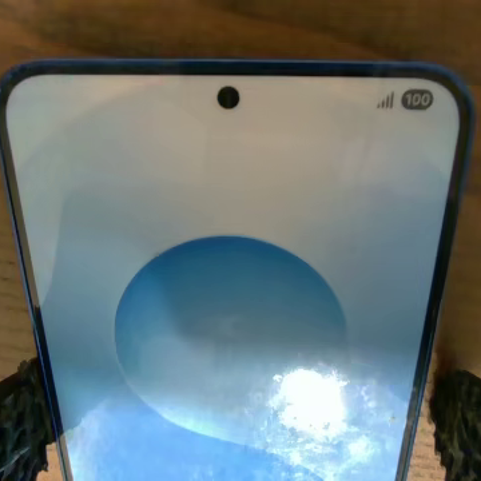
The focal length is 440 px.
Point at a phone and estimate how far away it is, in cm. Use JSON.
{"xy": [234, 187], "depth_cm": 7.0}
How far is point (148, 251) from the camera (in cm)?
7.5
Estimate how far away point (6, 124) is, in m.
0.069
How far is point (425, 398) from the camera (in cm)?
9.6
